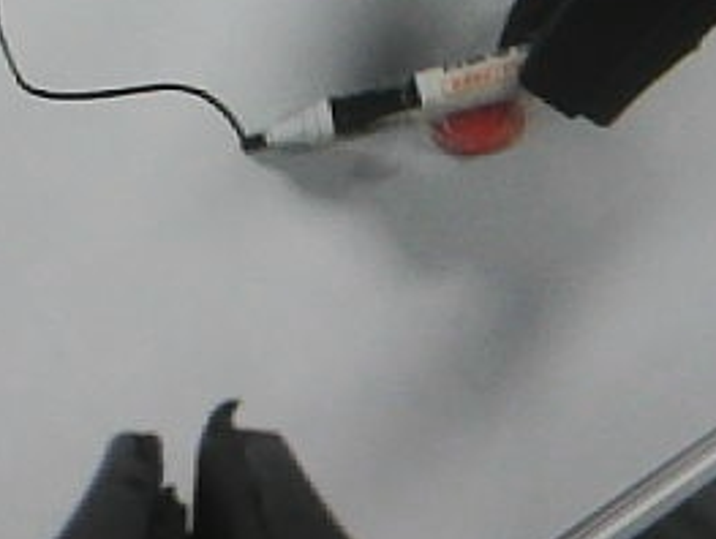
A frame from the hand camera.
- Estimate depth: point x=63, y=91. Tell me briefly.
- Roughly 39.0 centimeters.
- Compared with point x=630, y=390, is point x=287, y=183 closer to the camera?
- yes
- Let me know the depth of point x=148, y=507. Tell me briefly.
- It's 11.2 centimeters away.
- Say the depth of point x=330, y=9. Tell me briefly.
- Roughly 43.8 centimeters from the viewpoint.
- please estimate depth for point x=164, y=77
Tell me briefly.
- Approximately 40.7 centimeters.
